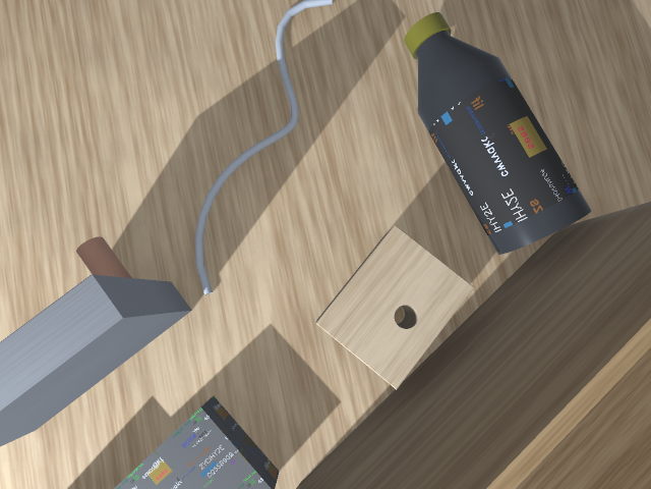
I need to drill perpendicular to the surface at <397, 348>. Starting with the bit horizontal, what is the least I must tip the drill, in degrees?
90 deg
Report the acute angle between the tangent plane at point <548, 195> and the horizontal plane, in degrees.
3 deg
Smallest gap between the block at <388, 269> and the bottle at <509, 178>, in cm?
3 centimetres
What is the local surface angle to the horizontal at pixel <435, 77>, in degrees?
53 deg
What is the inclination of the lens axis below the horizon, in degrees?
83 deg
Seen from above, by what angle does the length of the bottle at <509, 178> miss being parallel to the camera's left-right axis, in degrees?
63 deg
